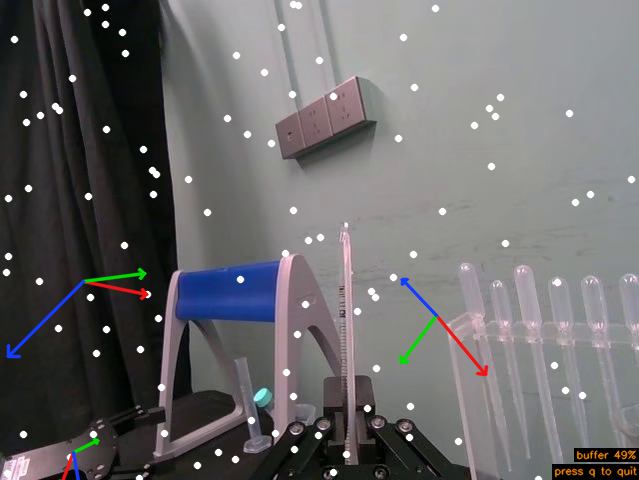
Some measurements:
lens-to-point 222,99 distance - 44.8 in.
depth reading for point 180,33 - 49.1 in.
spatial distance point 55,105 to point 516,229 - 44.5 in.
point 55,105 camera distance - 39.9 in.
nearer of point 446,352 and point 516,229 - Point 516,229.
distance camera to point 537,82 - 22.3 in.
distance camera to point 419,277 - 29.9 in.
